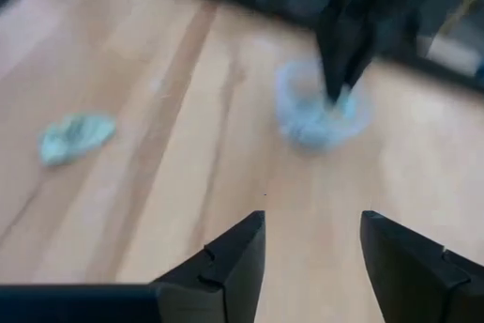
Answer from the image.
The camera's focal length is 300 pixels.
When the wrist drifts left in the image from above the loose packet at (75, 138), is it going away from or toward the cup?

Away from

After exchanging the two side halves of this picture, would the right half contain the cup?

No

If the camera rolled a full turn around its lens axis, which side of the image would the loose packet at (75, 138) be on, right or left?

Left

